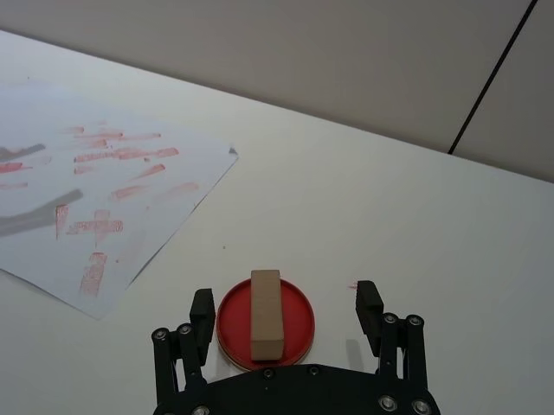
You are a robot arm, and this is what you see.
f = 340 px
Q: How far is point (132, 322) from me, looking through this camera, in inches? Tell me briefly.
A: Measured from the camera, point (132, 322) is 8.8 in away.
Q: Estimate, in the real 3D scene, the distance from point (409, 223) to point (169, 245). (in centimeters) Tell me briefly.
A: Taking depth into account, point (409, 223) and point (169, 245) are 20.8 cm apart.
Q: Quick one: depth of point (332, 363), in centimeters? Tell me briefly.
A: The distance from the camera to point (332, 363) is 21.6 cm.
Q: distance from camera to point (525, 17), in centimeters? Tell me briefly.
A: The z-distance from the camera to point (525, 17) is 28.1 cm.
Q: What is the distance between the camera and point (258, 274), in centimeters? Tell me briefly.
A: The z-distance from the camera to point (258, 274) is 21.7 cm.
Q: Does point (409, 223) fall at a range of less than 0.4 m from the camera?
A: Yes
